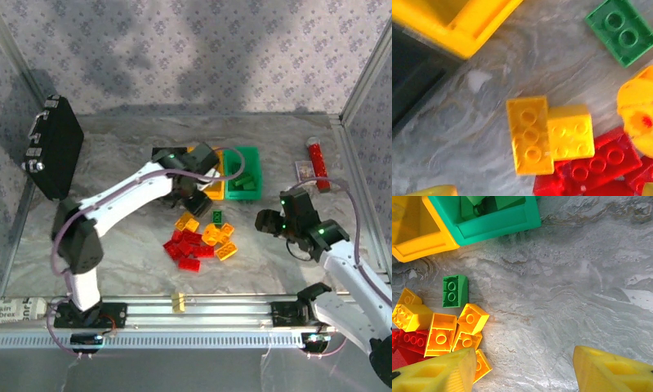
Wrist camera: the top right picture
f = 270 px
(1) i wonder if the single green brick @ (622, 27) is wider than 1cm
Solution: Yes
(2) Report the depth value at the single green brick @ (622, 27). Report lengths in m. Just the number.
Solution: 0.196
